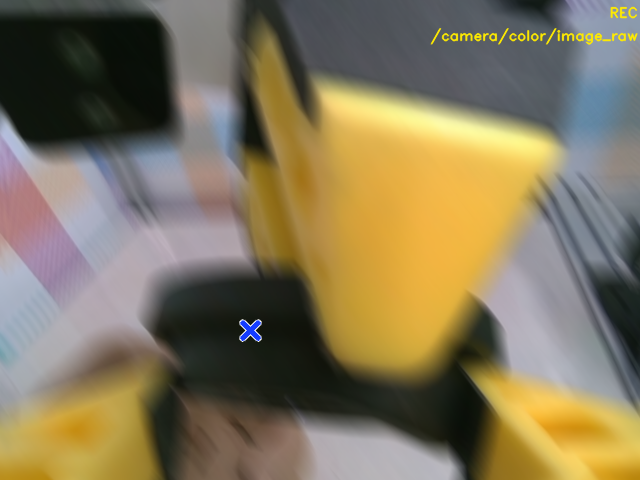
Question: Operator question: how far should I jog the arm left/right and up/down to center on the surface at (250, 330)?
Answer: Needs 0 inches to the left and 1 inch up to point at the surface at (250, 330).

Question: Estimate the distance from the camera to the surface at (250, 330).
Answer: Somewhere near 3 inches.

